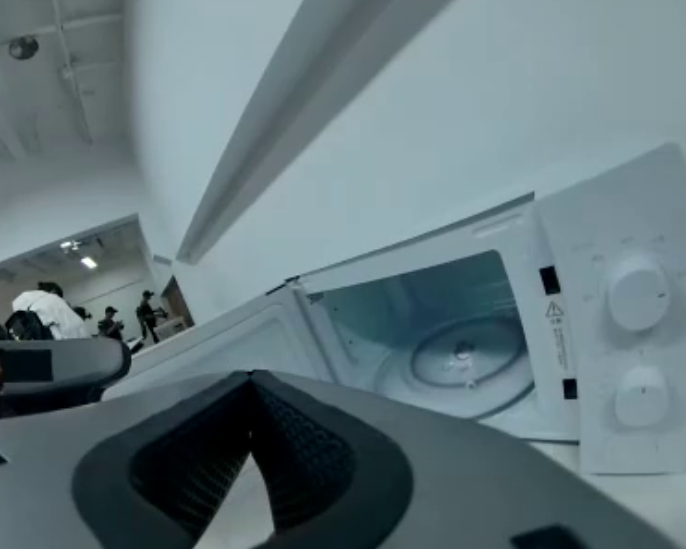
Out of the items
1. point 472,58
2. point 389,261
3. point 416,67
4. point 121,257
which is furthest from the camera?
point 121,257

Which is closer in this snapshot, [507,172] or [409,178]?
[507,172]

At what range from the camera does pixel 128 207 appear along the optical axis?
89.11 inches

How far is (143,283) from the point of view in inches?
149.01

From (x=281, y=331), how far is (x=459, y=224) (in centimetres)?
28.6

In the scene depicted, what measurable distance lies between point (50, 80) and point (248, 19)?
2.43 meters

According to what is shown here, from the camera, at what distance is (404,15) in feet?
1.47

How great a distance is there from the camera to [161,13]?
72.7cm

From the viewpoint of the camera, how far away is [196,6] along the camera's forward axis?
582 millimetres

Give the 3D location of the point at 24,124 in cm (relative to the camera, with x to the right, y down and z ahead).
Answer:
(-289.7, -137.5, 127.9)

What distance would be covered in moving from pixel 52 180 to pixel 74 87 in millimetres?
1140

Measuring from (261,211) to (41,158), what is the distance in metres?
2.95

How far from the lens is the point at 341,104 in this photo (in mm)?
659

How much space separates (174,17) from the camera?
2.252 ft

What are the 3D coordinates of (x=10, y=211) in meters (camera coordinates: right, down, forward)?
(-3.234, -0.528, 1.467)

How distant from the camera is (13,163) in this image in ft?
4.80

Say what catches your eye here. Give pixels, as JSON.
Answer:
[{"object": "control panel", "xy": [625, 341]}]

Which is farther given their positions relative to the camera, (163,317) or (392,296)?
(163,317)
